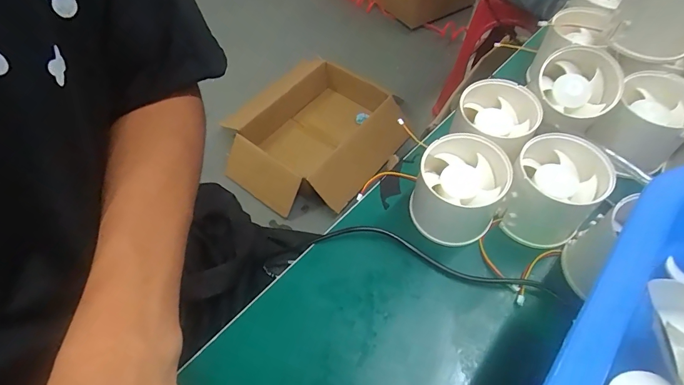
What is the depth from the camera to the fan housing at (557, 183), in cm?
24.1
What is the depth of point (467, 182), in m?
0.221
